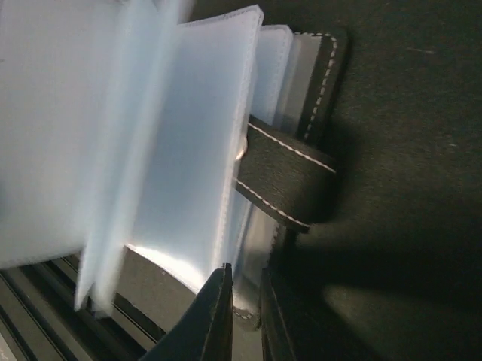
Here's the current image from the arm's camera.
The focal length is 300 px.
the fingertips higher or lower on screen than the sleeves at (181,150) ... lower
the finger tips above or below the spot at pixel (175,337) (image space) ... above
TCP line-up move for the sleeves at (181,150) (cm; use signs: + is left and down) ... 2.5, -3.3
